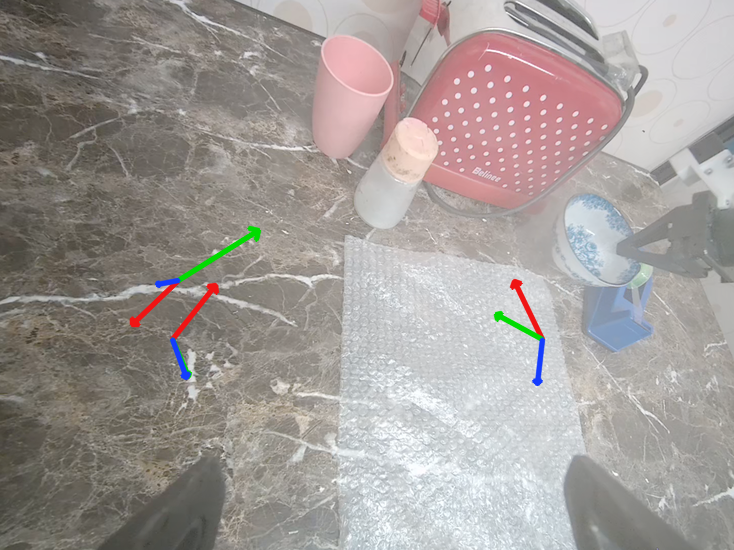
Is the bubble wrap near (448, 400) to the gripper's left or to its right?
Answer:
right
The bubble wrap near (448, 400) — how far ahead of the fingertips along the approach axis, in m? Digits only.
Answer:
0.210
